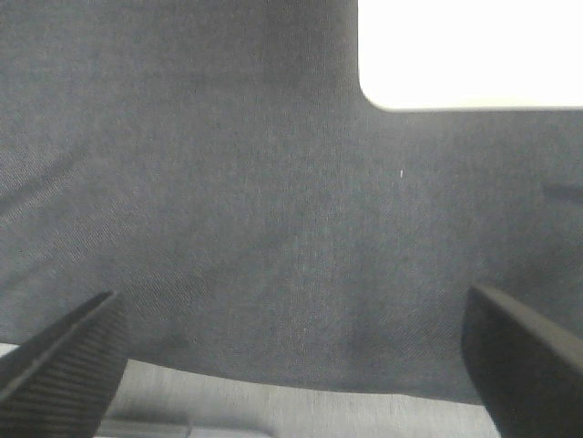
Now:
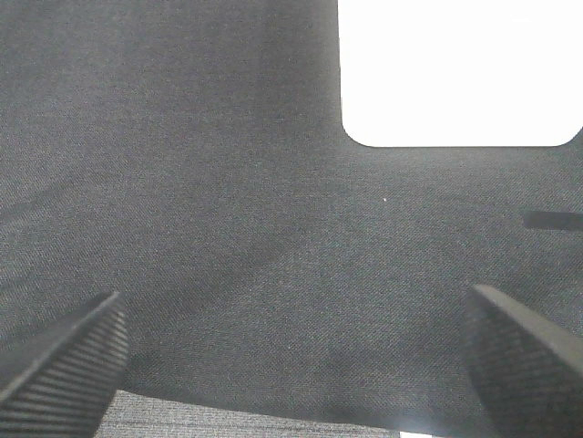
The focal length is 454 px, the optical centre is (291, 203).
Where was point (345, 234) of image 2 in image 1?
[359, 212]
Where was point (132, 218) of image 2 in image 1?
[144, 195]
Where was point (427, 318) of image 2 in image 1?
[437, 300]
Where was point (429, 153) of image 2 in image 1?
[453, 114]
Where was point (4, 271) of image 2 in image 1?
[28, 253]
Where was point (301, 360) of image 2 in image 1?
[316, 342]
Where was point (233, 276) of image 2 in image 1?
[249, 257]
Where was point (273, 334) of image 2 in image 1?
[289, 316]
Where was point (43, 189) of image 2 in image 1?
[50, 162]
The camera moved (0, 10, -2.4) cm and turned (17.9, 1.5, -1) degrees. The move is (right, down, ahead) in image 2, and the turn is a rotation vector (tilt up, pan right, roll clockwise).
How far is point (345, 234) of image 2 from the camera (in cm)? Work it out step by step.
In image 1: (359, 212)
Lens distortion: small
Without the rotation = (359, 212) rotated by (-17.9, -1.5, 1) degrees = (349, 361)
Disparity in y = 361 − 234 = 127 px
Pixels from centre = 361 − 203 = 158 px
Depth = (focal length × move down − pixels from centre × move ahead) ÷ disparity = (454 × 10 − 158 × (-2.4)) ÷ 127 = (4540 − (-379.2)) ÷ 127 = 4919.2 ÷ 127 = 38.7 cm
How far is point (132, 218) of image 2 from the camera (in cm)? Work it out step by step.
In image 1: (144, 195)
Lens distortion: small
Without the rotation = (144, 195) rotated by (-17.9, -1.5, 1) degrees = (123, 339)
Disparity in y = 339 − 218 = 121 px
Pixels from centre = 339 − 203 = 136 px
Depth = (focal length × move down − pixels from centre × move ahead) ÷ disparity = (454 × 10 − 136 × (-2.4)) ÷ 121 = (4540 − (-326.4)) ÷ 121 = 4866.4 ÷ 121 = 40.2 cm
